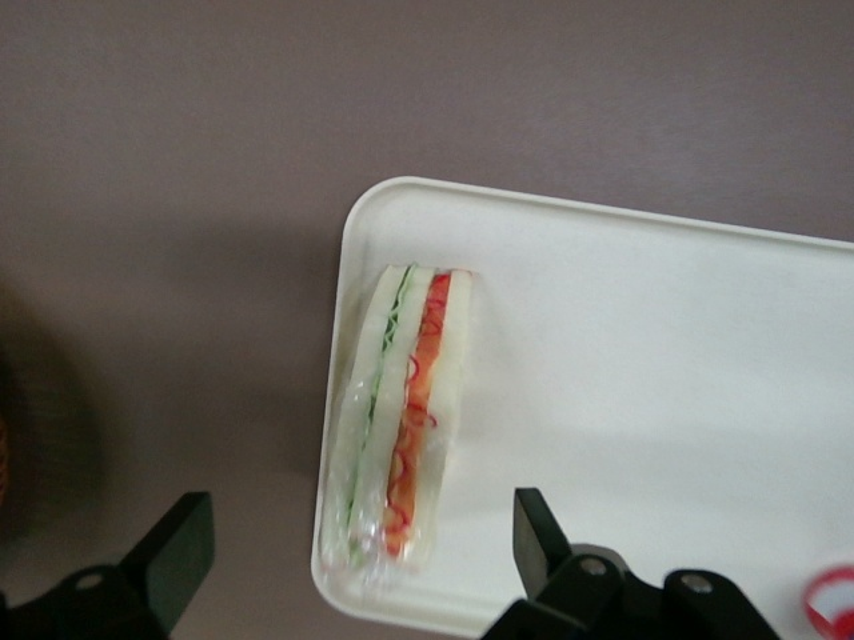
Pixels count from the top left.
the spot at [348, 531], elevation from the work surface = 99 mm.
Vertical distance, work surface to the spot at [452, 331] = 25 mm.
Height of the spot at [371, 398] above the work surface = 57 mm.
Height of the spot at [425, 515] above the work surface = 87 mm.
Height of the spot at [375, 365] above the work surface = 43 mm.
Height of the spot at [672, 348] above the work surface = 0 mm.
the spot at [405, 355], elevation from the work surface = 40 mm.
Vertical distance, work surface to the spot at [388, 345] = 36 mm.
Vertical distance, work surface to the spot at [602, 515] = 0 mm.
